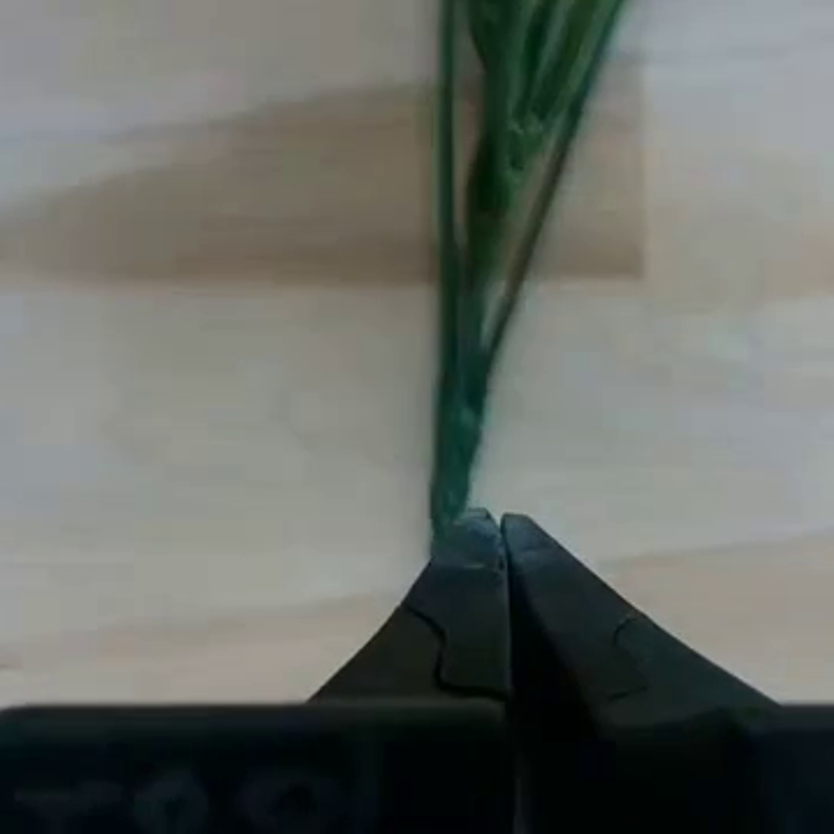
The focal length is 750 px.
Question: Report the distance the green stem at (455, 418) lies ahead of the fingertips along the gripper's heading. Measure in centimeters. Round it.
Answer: 2

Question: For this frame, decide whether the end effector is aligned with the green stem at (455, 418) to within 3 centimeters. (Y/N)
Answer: Y

